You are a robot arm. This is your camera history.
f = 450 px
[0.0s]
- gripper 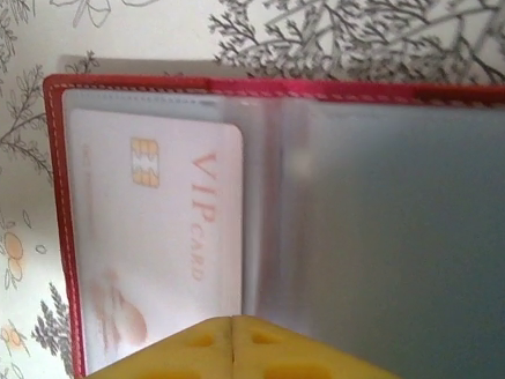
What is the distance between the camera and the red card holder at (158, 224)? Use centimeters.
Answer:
It's about 11.1 centimetres away.
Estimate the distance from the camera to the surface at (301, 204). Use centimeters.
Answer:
About 9.3 centimetres.
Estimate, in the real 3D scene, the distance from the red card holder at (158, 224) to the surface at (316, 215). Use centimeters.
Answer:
4.1 centimetres
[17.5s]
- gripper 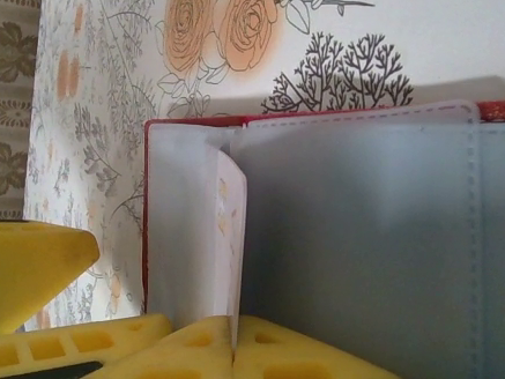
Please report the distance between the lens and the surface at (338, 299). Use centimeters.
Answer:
Looks like 9.3 centimetres.
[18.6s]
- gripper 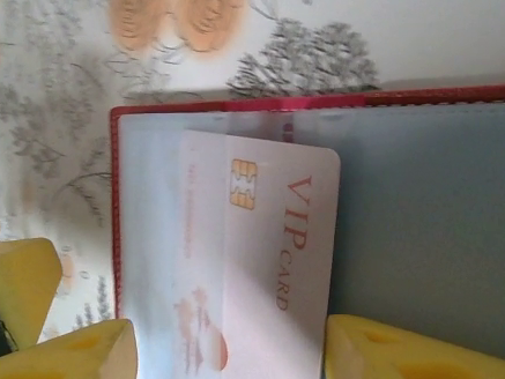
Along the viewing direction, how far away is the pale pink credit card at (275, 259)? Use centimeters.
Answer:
The depth is 11.1 centimetres.
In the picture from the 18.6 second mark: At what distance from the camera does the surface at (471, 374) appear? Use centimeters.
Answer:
I'd say 7.1 centimetres.
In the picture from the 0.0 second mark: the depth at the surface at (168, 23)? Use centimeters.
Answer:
Depth: 10.5 centimetres.
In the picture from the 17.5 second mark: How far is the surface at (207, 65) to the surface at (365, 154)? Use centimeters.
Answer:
Somewhere around 7.5 centimetres.
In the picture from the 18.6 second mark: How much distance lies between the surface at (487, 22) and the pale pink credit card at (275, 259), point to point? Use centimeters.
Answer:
The distance is about 6.7 centimetres.
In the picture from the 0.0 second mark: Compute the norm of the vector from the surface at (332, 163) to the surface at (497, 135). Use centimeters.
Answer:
~2.8 centimetres
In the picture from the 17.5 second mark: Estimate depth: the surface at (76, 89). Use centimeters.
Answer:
Roughly 29.3 centimetres.
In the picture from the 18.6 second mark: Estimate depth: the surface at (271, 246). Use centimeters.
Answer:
It's about 11.2 centimetres away.
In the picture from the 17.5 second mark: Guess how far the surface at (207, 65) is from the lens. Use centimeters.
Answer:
Approximately 14.3 centimetres.
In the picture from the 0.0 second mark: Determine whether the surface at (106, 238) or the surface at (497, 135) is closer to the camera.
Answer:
The surface at (497, 135) is closest.
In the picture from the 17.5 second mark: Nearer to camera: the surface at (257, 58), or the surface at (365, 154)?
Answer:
The surface at (365, 154).
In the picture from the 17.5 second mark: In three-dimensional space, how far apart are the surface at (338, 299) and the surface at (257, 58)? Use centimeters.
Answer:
Around 6.5 centimetres.
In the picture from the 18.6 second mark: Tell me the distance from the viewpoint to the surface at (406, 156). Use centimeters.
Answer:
9.0 centimetres from the camera.
